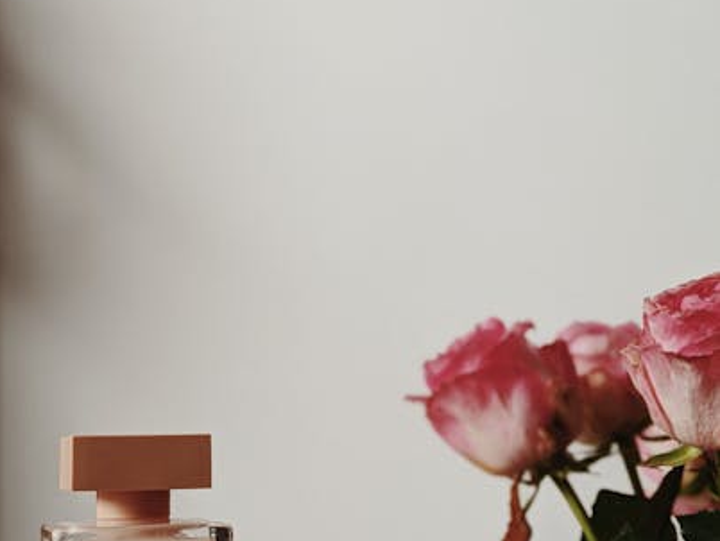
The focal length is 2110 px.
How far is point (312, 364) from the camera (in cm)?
103.4
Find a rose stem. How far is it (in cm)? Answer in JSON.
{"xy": [579, 515], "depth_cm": 87.2}
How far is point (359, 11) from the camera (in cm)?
104.9
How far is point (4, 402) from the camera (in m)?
1.05
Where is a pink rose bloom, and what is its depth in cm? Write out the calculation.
Location: (504, 398)
Opposite edges: (427, 362), (575, 432)
Span in the image = sqrt((575 - 427)^2 + (432 - 362)^2) = 164 px
Physical span: about 6.7 cm
Distance = focal length * physical span / span in the image = 2110 * 6.7 / 164 = 86.2 cm
